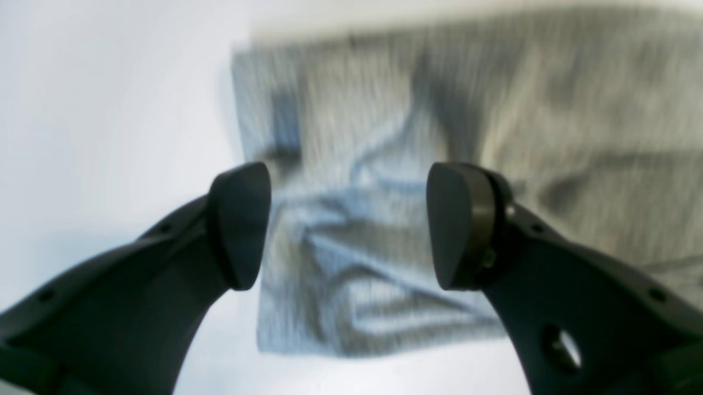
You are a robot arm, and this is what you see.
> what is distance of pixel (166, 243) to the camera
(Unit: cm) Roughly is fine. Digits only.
7
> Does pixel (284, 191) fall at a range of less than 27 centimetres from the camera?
Yes
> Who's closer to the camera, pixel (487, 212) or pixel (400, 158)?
pixel (487, 212)
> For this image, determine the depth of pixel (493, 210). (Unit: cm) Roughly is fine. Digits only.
8
